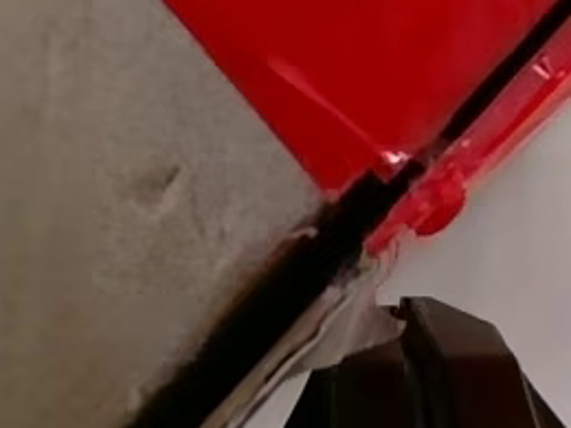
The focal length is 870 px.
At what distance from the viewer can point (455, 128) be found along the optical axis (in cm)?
6.6

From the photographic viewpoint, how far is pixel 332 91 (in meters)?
0.061

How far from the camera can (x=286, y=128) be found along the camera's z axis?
61 mm

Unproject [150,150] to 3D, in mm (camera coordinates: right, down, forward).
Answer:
(-9, -4, 57)

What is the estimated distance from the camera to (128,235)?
58mm

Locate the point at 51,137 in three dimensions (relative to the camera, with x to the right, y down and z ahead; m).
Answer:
(-0.015, -0.005, 0.058)

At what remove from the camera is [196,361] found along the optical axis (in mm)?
62

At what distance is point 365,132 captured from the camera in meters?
0.062

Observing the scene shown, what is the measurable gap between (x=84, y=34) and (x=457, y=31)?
0.026 metres

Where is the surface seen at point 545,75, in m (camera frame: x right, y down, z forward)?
(0.020, -0.011, 0.067)

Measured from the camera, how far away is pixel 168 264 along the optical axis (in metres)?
0.058

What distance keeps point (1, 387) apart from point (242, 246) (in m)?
0.018

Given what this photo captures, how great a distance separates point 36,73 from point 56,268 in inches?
0.50

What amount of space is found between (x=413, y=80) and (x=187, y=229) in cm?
2.0

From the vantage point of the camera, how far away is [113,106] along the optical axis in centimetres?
5.7

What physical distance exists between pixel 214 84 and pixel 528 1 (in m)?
0.025

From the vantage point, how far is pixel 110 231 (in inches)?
2.27
